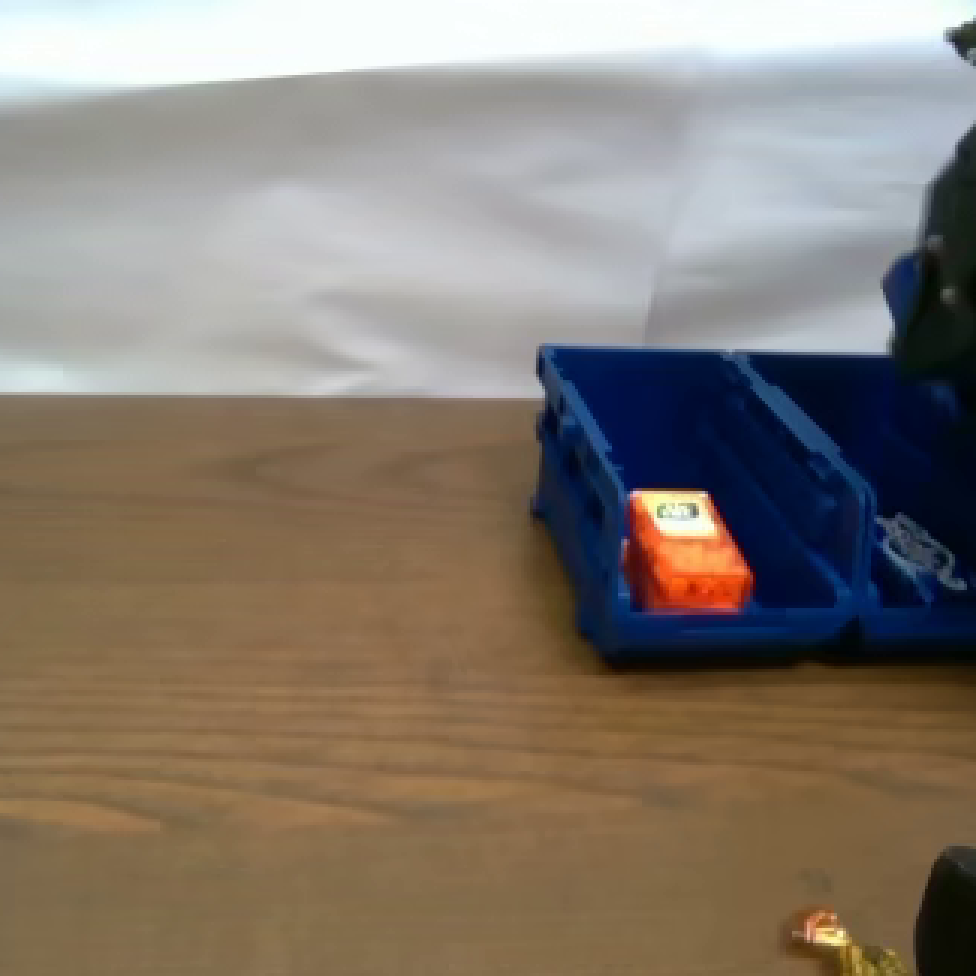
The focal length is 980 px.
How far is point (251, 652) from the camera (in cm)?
40.0
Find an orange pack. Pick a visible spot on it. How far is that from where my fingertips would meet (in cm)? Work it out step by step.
Where the fingertips would meet: pixel (430, 906), depth ≈ 9.6 cm
Orange pack: pixel (685, 570), depth ≈ 38.9 cm
Forward = object depth - fingertip depth = 38.9 - 9.6 = 29.3 cm
Right of the fingertips ≈ 10.3 cm
Down from the fingertips ≈ -2.5 cm
Total distance = √(forward² + right² + down²) = √(29.3² + 10.3² + (-2.5)²) = 31.2 cm
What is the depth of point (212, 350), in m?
0.60
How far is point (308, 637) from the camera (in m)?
0.41
